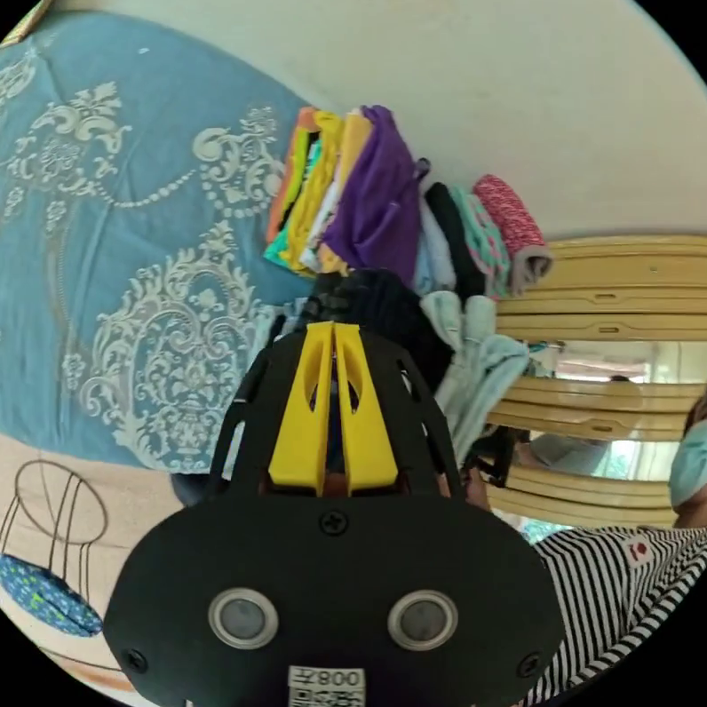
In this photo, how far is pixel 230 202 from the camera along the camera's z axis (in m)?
0.392

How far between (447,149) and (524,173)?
11.14 inches

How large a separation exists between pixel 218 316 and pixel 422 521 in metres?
0.452

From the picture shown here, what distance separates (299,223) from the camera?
1.231ft

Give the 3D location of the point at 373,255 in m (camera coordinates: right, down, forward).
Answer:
(0.034, -0.159, 0.387)

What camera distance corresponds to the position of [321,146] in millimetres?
364

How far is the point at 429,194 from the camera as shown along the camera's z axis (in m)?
0.596

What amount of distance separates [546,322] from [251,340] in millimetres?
1018

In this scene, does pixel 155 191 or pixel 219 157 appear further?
pixel 219 157

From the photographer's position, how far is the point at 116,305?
0.905 feet

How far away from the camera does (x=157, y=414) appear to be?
0.334 m

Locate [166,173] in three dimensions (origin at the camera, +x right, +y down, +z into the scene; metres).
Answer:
(-0.333, -0.321, 0.293)

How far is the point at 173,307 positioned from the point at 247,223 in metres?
0.220

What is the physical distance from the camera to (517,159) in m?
0.540

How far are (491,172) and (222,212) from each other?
2.724 feet

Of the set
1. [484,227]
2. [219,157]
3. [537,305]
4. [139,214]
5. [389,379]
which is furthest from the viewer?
[537,305]

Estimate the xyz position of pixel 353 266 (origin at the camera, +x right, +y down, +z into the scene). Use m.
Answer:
(0.002, -0.138, 0.385)

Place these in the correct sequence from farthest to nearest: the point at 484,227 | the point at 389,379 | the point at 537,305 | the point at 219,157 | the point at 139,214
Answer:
1. the point at 537,305
2. the point at 484,227
3. the point at 219,157
4. the point at 139,214
5. the point at 389,379

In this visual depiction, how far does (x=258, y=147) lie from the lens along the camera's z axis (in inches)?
16.15

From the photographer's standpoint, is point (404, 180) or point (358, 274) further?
point (404, 180)

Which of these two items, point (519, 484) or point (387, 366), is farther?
point (519, 484)

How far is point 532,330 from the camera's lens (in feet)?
2.789

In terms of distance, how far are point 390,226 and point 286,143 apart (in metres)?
0.373
